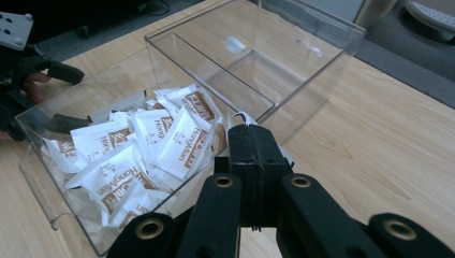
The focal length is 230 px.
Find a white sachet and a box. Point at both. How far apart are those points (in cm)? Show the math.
White sachet: at (180, 145), depth ≈ 22.6 cm
Box: at (254, 51), depth ≈ 40.4 cm
Difference in the image plane ≈ 17.7 cm
Depth difference = 40.4 − 22.6 = 17.8 cm
Distance = √(difference in the image plane² + depth difference²) = √(17.7² + 17.8²) = 25.1 cm
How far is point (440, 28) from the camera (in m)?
1.38
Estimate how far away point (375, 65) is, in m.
1.31
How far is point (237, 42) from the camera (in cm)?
36.6
